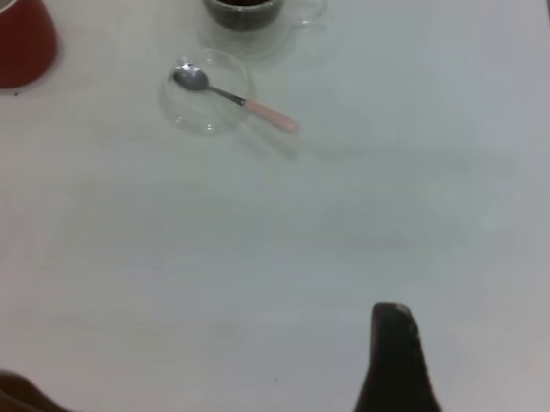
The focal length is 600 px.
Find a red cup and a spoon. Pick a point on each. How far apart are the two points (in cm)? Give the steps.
Red cup: at (19, 30), depth ≈ 50.6 cm
Spoon: at (190, 77), depth ≈ 55.7 cm
Offset in the image plane ≈ 13.7 cm
Depth offset = 55.7 - 50.6 = 5.1 cm
Distance = sqrt(offset in the image plane^2 + depth offset^2) = sqrt(13.7^2 + 5.1^2) = 14.6 cm
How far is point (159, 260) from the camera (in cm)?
47.4
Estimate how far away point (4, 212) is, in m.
0.49
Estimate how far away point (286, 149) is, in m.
0.53
